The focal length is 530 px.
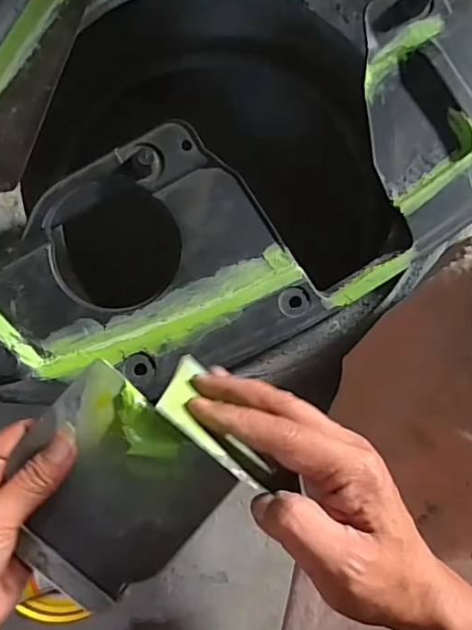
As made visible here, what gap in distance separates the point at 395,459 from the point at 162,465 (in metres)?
0.182

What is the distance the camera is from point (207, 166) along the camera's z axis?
0.512 meters

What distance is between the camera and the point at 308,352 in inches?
20.12

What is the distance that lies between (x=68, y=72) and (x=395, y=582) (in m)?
0.711

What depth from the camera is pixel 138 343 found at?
0.482m

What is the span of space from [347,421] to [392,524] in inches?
6.74

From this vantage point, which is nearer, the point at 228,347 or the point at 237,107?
the point at 228,347

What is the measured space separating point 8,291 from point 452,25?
509 millimetres

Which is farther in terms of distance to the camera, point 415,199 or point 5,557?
point 415,199

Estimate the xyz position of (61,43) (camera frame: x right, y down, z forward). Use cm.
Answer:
(-17.4, -27.0, 53.8)

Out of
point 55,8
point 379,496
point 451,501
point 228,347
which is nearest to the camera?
point 379,496

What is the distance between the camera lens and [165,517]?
12.95 inches

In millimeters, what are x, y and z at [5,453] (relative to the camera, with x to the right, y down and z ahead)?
(-140, 85, 323)

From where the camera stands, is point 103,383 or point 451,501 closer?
point 103,383

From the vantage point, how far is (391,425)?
0.406m

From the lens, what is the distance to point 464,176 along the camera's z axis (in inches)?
19.85

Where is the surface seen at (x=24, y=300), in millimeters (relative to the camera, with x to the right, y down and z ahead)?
(-197, -13, 498)

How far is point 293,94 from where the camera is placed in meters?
0.742

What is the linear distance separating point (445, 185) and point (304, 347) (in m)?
0.206

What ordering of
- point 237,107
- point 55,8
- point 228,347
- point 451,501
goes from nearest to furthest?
point 451,501
point 228,347
point 55,8
point 237,107

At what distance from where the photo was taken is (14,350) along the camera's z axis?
1.503 feet

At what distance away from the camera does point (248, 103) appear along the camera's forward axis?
0.759 metres

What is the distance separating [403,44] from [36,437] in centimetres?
49.8
